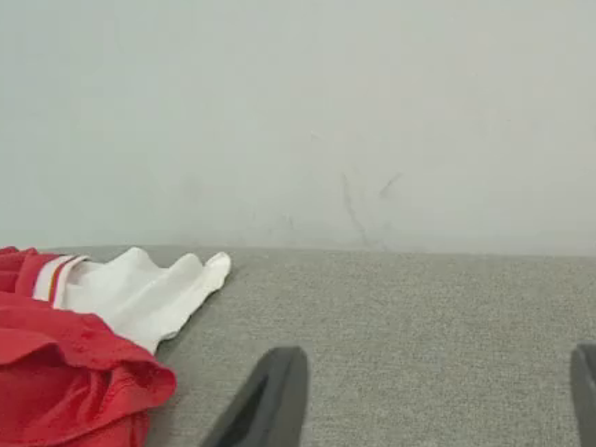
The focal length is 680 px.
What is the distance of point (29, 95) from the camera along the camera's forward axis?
0.669 metres

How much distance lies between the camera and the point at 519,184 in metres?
0.565

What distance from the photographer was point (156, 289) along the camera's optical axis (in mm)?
435

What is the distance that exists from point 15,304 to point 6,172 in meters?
0.365

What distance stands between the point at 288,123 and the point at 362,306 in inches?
9.66

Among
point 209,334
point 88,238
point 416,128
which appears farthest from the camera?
point 88,238

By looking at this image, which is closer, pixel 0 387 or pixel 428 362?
pixel 0 387

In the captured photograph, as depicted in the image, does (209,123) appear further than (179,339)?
Yes

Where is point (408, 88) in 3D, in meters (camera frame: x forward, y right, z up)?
(0.556, 0.088, 0.109)

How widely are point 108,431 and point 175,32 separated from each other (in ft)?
1.257

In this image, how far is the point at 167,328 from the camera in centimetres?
39.7

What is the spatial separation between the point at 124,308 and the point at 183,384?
0.082 meters

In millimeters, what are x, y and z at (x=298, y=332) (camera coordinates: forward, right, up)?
(384, 0, -60)

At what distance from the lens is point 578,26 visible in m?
0.490

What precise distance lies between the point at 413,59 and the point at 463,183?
113mm

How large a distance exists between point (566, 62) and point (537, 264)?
6.94 inches

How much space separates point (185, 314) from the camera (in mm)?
411

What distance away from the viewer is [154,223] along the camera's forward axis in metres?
0.699

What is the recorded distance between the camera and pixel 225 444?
0.086 metres

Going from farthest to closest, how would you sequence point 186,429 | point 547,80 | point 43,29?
1. point 43,29
2. point 547,80
3. point 186,429

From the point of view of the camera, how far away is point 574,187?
0.549 meters

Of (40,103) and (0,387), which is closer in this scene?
(0,387)

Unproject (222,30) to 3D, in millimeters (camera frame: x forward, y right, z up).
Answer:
(583, -57, 152)
